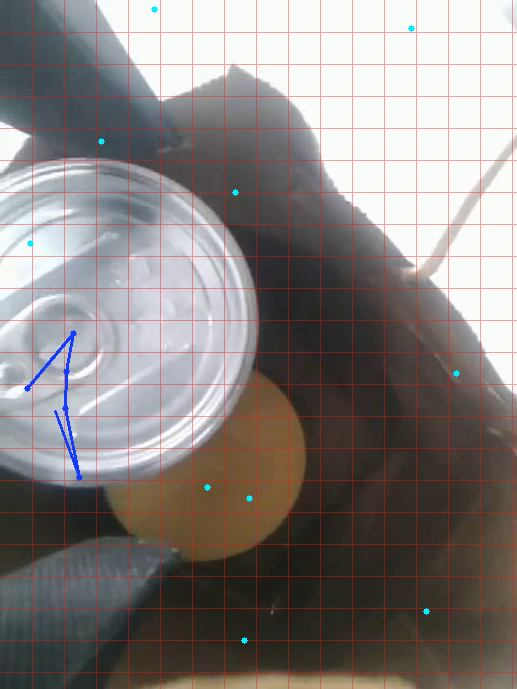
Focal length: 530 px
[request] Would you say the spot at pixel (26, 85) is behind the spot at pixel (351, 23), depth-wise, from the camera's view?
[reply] no
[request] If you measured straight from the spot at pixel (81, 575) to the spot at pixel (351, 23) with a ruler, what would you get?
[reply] It comes to 17.9 in.
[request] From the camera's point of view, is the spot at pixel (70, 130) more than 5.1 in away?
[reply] no
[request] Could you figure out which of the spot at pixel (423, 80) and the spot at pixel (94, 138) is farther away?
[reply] Looks like the spot at pixel (423, 80).
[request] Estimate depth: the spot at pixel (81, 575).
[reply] I'd estimate 4.0 in.
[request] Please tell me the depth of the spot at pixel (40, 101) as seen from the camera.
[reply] Approximately 3.7 in.
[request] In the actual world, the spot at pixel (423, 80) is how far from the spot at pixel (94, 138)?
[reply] That's roughly 16.1 in.
